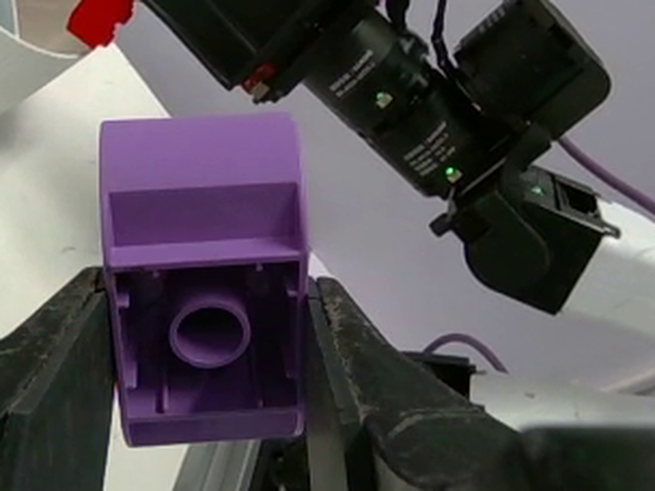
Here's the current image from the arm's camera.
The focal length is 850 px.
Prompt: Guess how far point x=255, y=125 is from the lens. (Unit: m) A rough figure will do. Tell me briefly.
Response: Maybe 0.13 meters.

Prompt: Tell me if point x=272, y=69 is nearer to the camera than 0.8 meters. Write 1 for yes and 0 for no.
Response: 1

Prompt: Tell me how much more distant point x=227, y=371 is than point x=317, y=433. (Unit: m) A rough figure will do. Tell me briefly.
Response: Something like 0.03 meters.

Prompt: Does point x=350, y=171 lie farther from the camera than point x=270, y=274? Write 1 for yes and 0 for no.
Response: 1

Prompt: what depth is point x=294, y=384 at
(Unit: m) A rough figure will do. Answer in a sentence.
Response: The depth is 0.15 meters.

